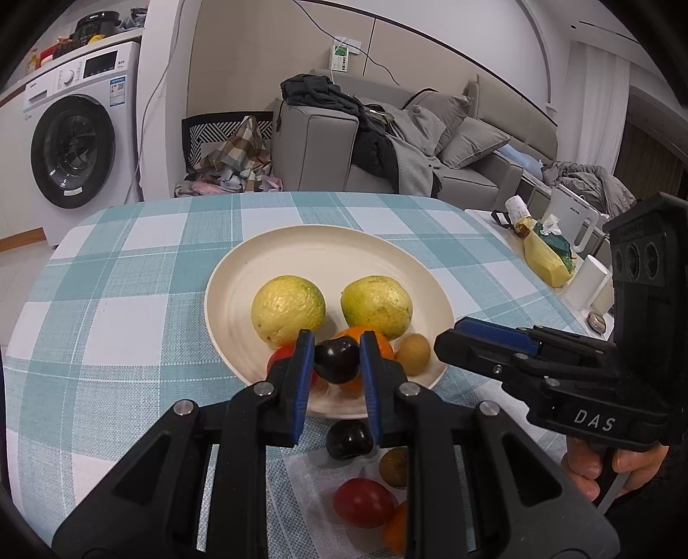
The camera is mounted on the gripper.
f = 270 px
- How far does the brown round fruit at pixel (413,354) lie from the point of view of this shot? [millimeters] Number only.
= 168
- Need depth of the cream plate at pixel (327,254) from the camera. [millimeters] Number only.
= 267
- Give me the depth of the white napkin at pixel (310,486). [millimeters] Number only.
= 111
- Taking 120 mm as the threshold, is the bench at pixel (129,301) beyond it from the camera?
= yes
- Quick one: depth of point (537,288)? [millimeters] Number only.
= 312
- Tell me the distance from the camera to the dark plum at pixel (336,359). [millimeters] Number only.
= 118
